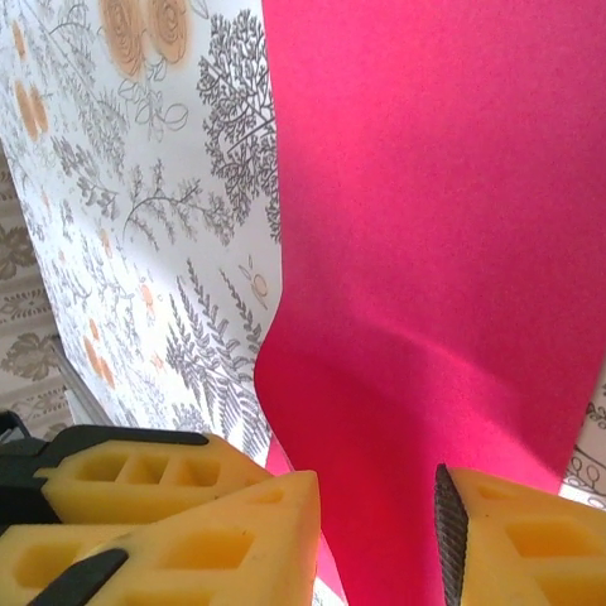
<question>In the wrist view, how should the gripper be shifted to sit in line with the red sheet at 476,148?
A. right by 1.7 cm / down by 5.9 cm
B. right by 1.7 cm / up by 5.9 cm</question>
<answer>B</answer>
